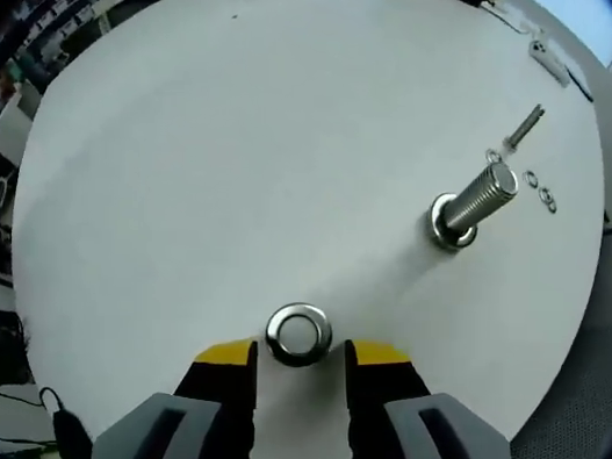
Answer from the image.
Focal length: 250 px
- distance from the washer seen at 297,334 to the white table seen at 201,158: 14.4 centimetres.
- Euclidean the spot at pixel 109,192–the threaded stud seen at 470,203: 26.9 centimetres.
- the washer seen at 297,334 distance from viewpoint: 13.1 centimetres.
- the threaded stud seen at 470,203 observed depth: 10.3 centimetres.
- closest between the spot at pixel 177,48 and the spot at pixel 106,191: The spot at pixel 106,191.
- the white table seen at 201,158 range from camera: 17.3 centimetres.
- the spot at pixel 109,192 camera range: 16.9 centimetres.
